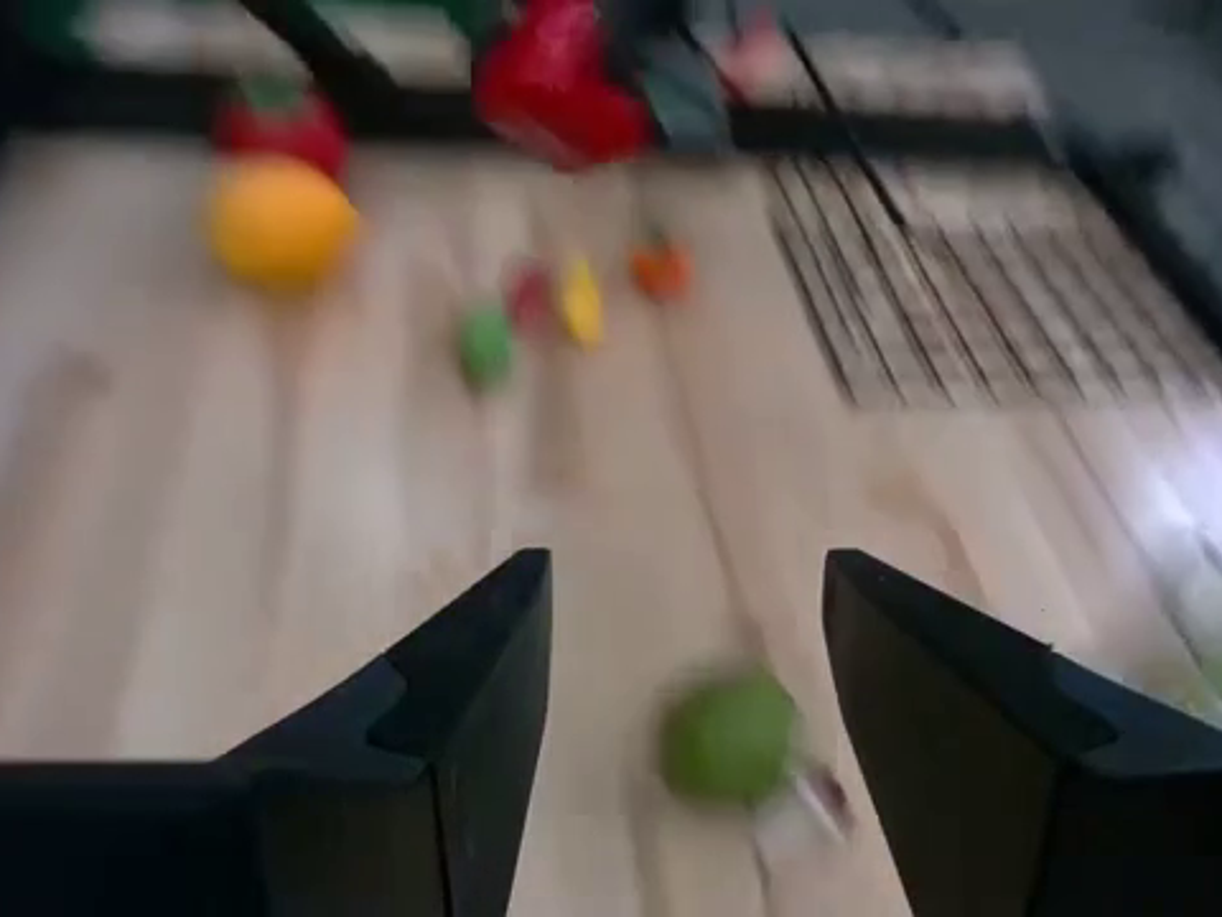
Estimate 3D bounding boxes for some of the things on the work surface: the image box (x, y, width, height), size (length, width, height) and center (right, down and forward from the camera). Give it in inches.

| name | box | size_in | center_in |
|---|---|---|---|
| green round fruit | [458, 308, 56, 82] | [1.2, 1.0, 1.0] | [-2.4, -2.0, 16.3] |

